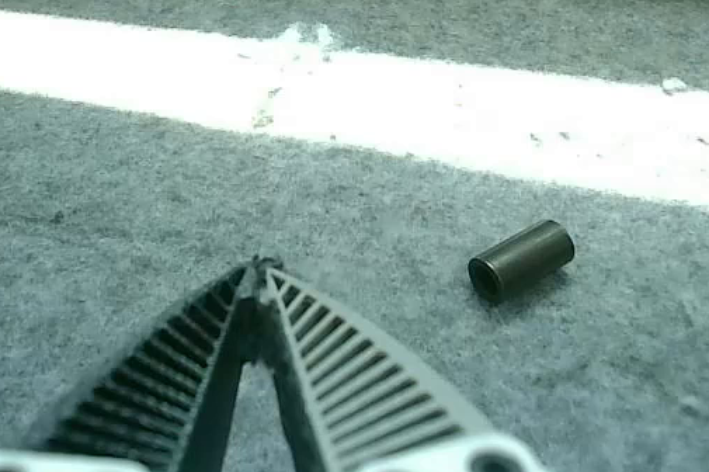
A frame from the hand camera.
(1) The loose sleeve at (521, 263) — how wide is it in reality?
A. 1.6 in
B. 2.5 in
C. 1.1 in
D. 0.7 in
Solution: D
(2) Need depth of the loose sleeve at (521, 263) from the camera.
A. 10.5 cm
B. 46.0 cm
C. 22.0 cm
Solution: C
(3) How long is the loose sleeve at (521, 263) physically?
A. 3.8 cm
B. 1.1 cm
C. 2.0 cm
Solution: A
